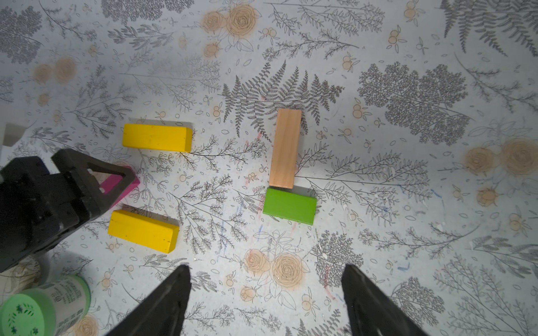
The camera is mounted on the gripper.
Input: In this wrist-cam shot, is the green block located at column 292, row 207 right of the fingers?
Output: yes
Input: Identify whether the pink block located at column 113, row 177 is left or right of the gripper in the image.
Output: Left.
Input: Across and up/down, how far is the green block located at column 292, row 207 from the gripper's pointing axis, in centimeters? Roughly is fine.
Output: Move 3 cm right and 5 cm down.
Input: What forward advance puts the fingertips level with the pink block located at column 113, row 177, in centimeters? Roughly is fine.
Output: I'd say 13 cm.
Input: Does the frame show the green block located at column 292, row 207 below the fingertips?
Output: No.
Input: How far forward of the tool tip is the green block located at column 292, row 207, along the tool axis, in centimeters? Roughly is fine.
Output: About 12 cm along the axis.
